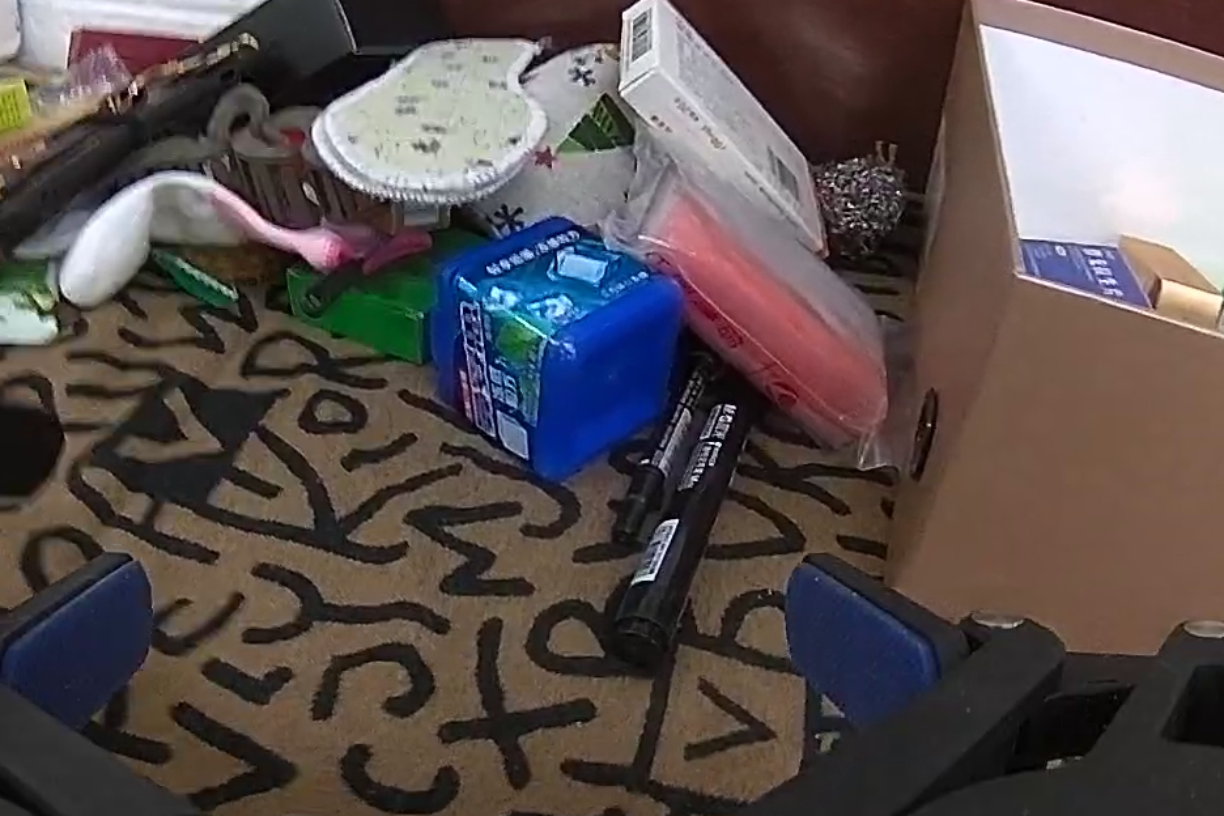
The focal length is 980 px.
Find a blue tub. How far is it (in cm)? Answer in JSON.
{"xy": [553, 343], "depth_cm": 26.4}
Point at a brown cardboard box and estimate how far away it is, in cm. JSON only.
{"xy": [1142, 447], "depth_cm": 18.1}
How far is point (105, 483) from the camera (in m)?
0.277
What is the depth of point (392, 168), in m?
0.280
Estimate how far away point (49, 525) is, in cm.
26.1
